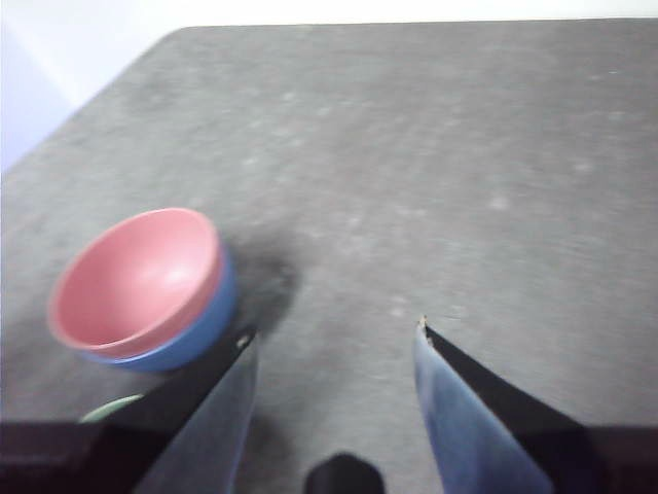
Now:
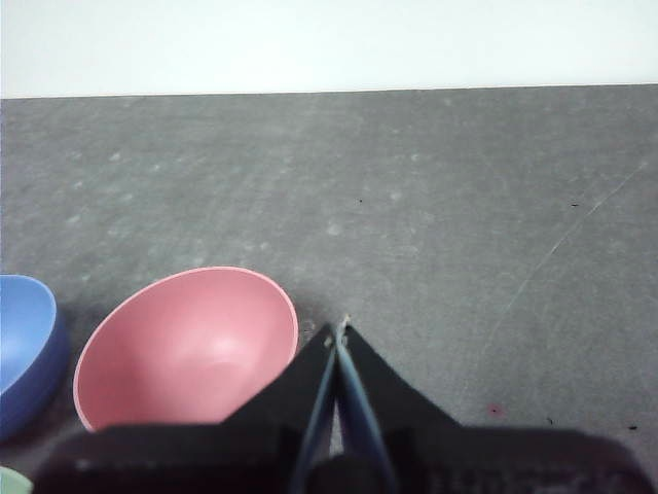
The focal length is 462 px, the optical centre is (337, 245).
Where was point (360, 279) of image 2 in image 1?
[522, 268]
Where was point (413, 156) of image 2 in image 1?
[614, 115]
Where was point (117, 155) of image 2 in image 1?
[290, 94]
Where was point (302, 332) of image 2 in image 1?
[448, 319]
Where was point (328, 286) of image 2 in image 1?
[484, 270]
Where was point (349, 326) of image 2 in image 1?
on the gripper
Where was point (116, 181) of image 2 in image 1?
[287, 124]
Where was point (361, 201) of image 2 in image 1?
[537, 169]
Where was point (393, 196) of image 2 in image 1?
[579, 167]
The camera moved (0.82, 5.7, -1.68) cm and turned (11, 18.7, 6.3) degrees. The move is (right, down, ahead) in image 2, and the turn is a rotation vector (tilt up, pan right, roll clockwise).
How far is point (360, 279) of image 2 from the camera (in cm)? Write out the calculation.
Same point in image 1: (522, 268)
Lens distortion: small
Corrected for the turn = (522, 268) rotated by (-11, -18.7, -6.3) degrees = (370, 343)
Shift in y = 343 − 279 = 64 px
Pixels from centre = 343 − 245 = 98 px
Depth = (focal length × move down − pixels from centre × move ahead) ÷ shift = (462 × 5.7 − 98 × (-1.68)) ÷ 64 = (2633.4 − (-164.64)) ÷ 64 = 2798.04 ÷ 64 = 43.7 cm
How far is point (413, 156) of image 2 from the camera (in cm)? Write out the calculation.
Same point in image 1: (614, 115)
Lens distortion: small
Corrected for the turn = (614, 115) rotated by (-11, -18.7, -6.3) degrees = (423, 200)
Shift in y = 200 − 156 = 44 px
Pixels from centre = 200 − 245 = -45 px
Depth = (focal length × move down − pixels from centre × move ahead) ÷ shift = (462 × 5.7 − (-45) × (-1.68)) ÷ 44 = (2633.4 − 75.6) ÷ 44 = 2557.8 ÷ 44 = 58.1 cm
